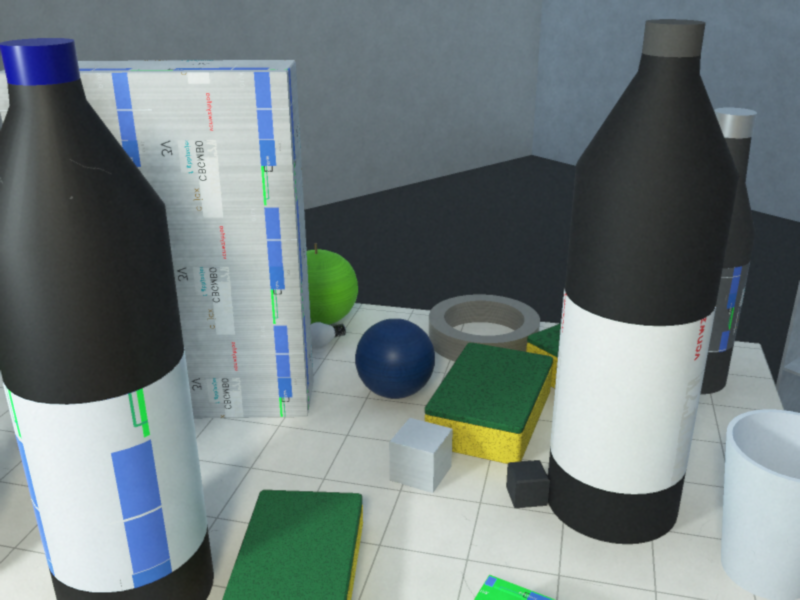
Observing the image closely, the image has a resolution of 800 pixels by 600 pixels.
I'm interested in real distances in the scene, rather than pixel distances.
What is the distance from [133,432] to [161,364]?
0.116 feet

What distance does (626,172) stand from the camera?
415 millimetres

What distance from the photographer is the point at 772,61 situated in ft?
11.015

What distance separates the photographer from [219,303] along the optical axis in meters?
0.594

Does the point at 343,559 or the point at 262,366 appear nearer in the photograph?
the point at 343,559

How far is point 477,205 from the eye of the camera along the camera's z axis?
367.7 cm

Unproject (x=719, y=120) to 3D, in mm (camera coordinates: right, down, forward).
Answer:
(241, -135, 596)

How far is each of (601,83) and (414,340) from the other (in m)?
3.736

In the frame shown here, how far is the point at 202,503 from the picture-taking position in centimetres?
44.8

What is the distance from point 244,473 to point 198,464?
13.4 centimetres

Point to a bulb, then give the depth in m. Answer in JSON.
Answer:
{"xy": [325, 333], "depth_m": 0.734}

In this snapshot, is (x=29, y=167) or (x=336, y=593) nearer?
(x=29, y=167)

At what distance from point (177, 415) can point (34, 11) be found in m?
2.711

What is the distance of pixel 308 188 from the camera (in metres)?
3.605

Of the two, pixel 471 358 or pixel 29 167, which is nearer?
pixel 29 167

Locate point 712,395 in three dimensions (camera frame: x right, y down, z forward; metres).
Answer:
(0.263, 0.080, 0.666)

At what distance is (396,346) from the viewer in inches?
24.65

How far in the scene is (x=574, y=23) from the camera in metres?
4.070
